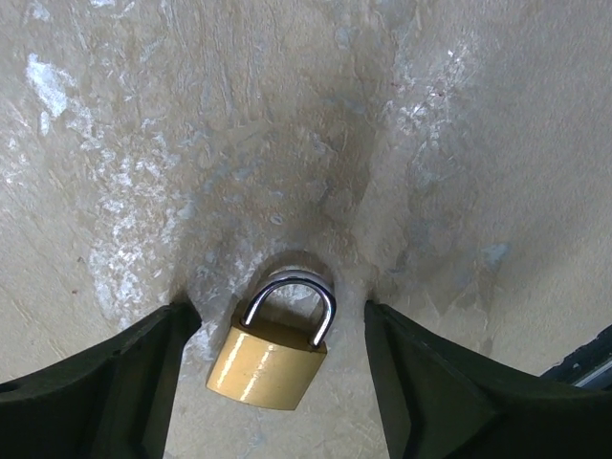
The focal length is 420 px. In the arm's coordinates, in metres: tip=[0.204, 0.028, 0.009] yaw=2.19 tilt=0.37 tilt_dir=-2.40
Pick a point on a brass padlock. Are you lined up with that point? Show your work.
Brass padlock: pixel (269, 360)
Spot straight below the gripper: (276, 303)
Error right in the picture ≈ -0.002 m
Error up in the picture ≈ -0.015 m
Picture right, in the arm's axes = (cos(yaw), sin(yaw)) = (cos(2.19), sin(2.19)) = (-0.580, 0.814)
Picture up, in the arm's axes = (-sin(yaw), cos(yaw)) = (-0.814, -0.580)
Move = error right · picture right + error up · picture up = -0.002 · (-0.580, 0.814) + (-0.015) · (-0.814, -0.580) = (0.013, 0.007) m
New position = tip + move = (0.204, 0.028) + (0.013, 0.007) = (0.217, 0.035) m
Length of the move = √(0.013² + 0.007²) = 0.015 m
Lined up (within 0.02 m)? 0.015 < 0.02, so yes
